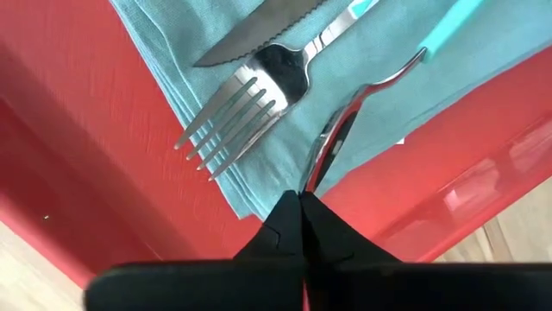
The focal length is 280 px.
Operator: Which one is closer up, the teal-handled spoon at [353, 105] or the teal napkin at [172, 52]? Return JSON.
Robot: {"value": "teal napkin"}
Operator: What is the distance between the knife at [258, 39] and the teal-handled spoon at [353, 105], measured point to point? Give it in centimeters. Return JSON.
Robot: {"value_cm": 5.3}
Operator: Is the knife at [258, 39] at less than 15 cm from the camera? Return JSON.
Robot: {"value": true}
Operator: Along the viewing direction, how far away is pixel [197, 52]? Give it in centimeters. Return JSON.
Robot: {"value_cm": 11.4}
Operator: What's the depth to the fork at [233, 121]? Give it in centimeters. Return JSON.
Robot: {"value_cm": 12.4}
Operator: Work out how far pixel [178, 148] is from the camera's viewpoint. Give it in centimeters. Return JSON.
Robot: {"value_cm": 12.7}
